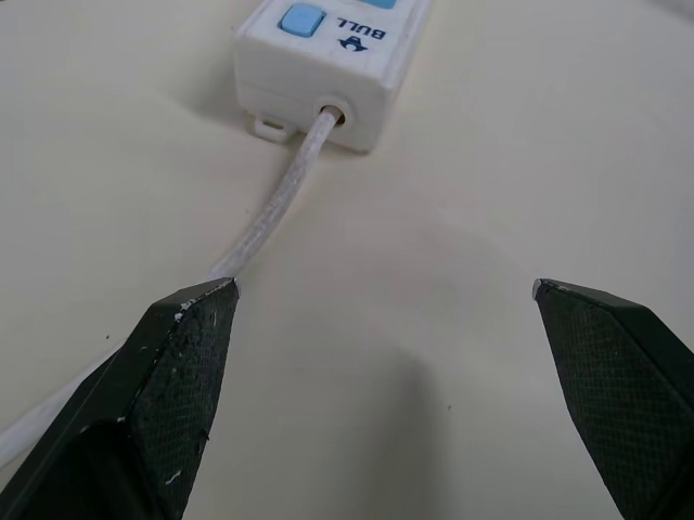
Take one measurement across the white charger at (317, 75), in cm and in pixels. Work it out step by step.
Real span ≈ 5.9 cm
Endpoints: (235, 75), (403, 75)
Span in the image = 403 - 235 = 168 px
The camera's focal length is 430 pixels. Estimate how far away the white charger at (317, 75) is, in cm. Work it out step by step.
Depth = focal length * real span / span in the image = 430 * 5.9 / 168 = 15.1 cm
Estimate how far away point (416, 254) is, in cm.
15.1
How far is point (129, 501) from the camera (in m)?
0.058
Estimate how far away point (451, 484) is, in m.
0.113
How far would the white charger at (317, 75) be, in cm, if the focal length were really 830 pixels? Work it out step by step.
Depth = focal length * real span / span in the image = 830 * 5.9 / 168 = 29.1 cm
